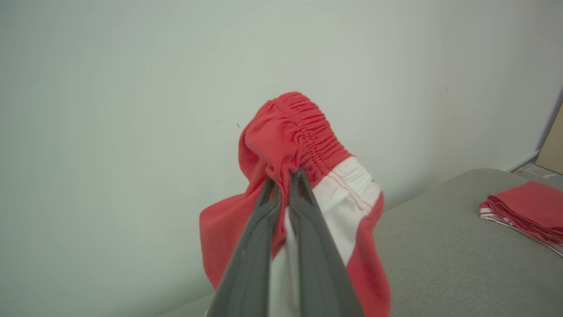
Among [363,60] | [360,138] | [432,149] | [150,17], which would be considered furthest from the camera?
[432,149]

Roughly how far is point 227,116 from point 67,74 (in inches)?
8.72

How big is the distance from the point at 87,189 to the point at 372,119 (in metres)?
0.578

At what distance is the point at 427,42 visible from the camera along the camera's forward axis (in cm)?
50.1

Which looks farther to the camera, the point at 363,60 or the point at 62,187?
the point at 363,60

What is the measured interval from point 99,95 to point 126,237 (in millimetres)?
241

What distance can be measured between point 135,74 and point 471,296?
0.602 metres

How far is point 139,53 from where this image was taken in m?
0.297

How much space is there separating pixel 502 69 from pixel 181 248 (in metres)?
1.070

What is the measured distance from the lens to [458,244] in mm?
398

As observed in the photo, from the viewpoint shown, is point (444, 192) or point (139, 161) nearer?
point (139, 161)

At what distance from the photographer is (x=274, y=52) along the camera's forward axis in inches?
14.64

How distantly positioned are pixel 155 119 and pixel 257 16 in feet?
0.765

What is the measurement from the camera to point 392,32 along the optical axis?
45.3 cm

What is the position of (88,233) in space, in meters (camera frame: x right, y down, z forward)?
(-0.326, 0.109, 0.346)

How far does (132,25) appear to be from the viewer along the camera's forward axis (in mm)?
283

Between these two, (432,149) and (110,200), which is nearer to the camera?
(110,200)

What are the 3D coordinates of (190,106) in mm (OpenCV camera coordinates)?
(-149, -101, 347)

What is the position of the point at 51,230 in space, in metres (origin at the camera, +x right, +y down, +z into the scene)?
(-0.368, 0.098, 0.321)

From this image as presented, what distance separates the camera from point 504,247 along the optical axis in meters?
0.375

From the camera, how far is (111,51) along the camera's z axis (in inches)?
11.13

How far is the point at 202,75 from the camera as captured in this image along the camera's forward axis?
339 millimetres

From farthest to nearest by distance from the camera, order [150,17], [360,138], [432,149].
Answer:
[432,149] → [360,138] → [150,17]
